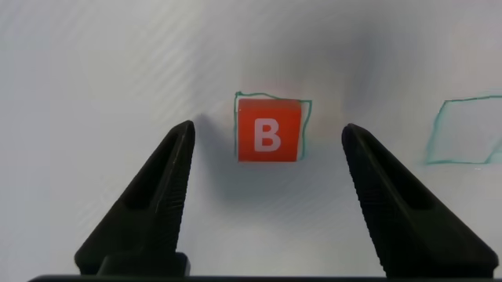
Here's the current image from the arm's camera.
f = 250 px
Please work out how wide the block seen at x=269, y=117 is.
(1) 0.010 m
(2) 0.030 m
(3) 0.017 m
=> 2
